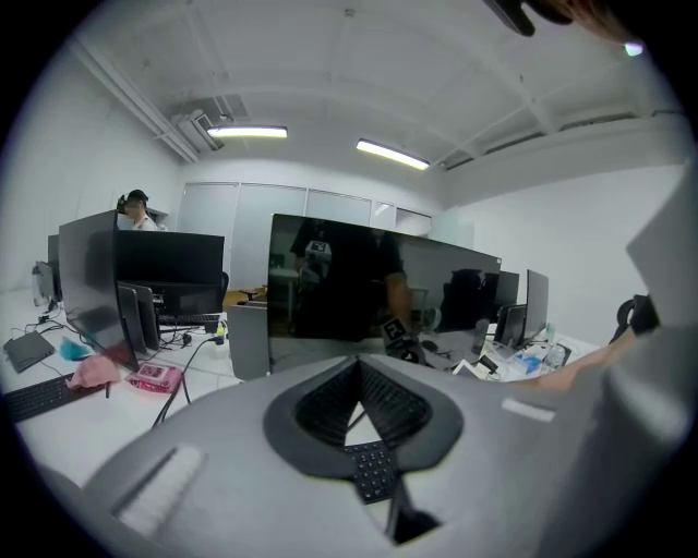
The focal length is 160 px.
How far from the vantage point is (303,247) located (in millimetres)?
274

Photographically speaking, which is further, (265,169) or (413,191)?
(413,191)

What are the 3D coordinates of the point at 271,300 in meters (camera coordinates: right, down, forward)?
(-0.140, 0.040, 0.271)

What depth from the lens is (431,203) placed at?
314.3 cm

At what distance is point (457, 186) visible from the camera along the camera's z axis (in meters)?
2.884

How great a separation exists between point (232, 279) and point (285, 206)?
1.502 m

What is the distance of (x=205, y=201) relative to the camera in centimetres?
213.2

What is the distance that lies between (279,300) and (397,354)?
0.272 m

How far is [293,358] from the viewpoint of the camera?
29.1 cm

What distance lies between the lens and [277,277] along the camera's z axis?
0.269 metres

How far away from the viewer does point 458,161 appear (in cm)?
273.8

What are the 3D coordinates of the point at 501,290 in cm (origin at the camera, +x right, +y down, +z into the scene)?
(102.5, 8.9, 89.1)

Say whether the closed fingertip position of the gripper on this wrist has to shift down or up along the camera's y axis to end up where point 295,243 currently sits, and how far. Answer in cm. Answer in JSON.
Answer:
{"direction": "up", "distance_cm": 11.1}

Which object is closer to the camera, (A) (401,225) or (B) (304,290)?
(B) (304,290)

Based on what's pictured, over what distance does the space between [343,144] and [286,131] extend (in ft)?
4.142

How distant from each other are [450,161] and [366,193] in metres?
2.130

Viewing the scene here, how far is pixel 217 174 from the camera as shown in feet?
6.957

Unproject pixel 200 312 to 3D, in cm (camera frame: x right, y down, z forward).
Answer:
(-71.1, 16.5, 61.0)

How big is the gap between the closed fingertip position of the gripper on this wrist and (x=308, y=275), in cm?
19.8

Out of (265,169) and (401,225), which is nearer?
(265,169)

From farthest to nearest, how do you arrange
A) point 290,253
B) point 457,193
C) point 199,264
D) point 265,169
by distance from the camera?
point 457,193 → point 265,169 → point 199,264 → point 290,253

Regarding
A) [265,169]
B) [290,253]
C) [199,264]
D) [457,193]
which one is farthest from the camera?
[457,193]

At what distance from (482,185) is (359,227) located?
3.467m

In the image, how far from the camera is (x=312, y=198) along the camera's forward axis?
2587mm

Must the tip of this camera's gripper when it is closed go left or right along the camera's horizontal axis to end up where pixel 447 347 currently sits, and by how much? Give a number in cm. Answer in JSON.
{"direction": "right", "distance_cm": 24.7}

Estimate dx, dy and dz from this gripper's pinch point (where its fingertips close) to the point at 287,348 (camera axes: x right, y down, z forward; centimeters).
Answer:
(-12.8, 8.1, 17.7)

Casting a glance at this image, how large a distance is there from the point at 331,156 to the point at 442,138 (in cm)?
208.0
